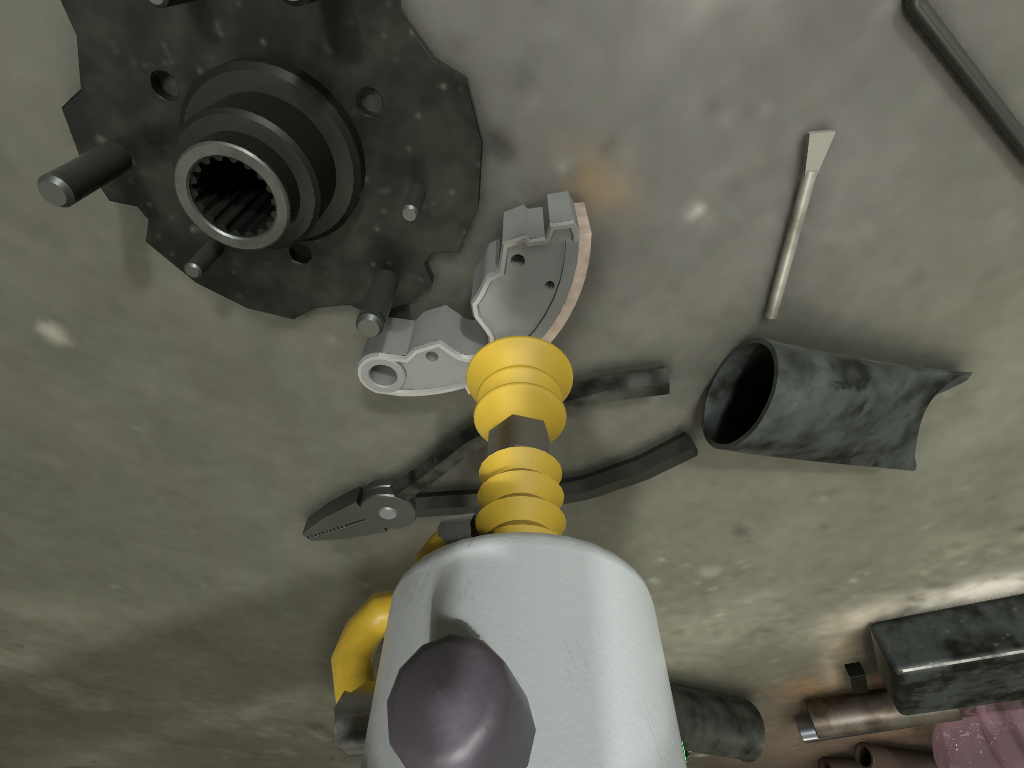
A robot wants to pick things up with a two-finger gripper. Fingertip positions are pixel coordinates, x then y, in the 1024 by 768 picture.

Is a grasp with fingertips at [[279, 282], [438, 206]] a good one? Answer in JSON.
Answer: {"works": false, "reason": "slips"}

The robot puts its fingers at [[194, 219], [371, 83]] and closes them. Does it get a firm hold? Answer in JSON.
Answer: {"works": true}

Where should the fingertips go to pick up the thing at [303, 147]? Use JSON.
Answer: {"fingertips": [[220, 246], [334, 31]]}

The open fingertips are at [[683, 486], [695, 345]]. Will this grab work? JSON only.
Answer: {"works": false, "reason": "slips"}

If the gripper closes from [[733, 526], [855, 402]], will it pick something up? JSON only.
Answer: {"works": false, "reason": "finger_hits_object"}

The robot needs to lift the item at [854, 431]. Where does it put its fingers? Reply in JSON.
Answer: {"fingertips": [[787, 465], [945, 313]]}

